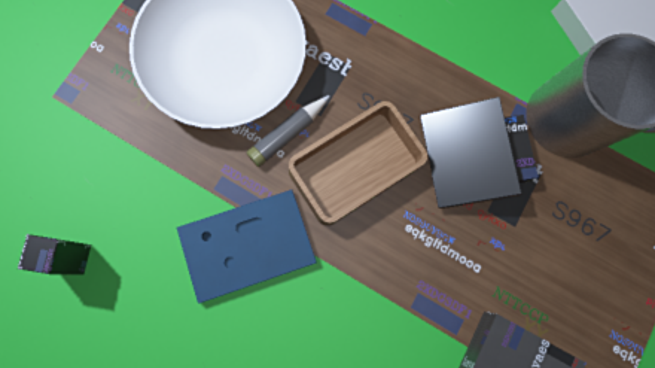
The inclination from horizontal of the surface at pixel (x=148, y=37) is 51°.
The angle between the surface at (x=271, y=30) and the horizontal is 35°.
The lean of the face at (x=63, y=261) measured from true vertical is 0°.
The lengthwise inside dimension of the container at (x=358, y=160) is 103mm.
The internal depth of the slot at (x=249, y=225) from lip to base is 4mm.
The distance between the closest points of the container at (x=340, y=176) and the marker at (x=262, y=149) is 16mm.
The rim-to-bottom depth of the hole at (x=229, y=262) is 4mm.
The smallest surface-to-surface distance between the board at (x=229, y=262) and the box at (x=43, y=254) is 79mm.
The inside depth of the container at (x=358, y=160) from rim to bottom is 27mm.
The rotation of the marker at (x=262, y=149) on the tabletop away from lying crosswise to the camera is 42°.
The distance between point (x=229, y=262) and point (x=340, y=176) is 126mm.
